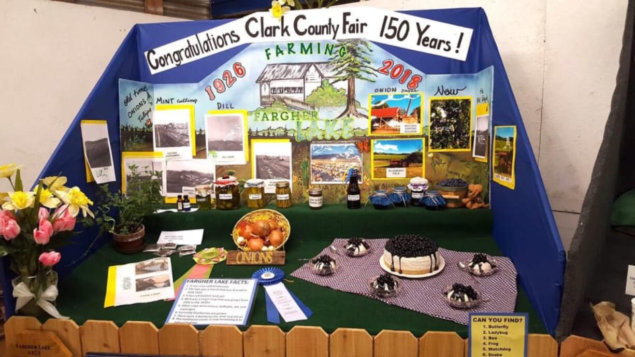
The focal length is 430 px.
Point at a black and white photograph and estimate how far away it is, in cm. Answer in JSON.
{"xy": [98, 150], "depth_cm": 187.5}
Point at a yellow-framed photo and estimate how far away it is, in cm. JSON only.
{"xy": [504, 155], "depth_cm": 167.5}
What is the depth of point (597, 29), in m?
1.782
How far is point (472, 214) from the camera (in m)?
1.838
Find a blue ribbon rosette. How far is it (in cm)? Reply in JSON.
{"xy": [271, 280], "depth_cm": 155.1}
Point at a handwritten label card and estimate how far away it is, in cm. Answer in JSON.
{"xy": [214, 301], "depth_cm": 142.8}
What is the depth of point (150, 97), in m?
2.119
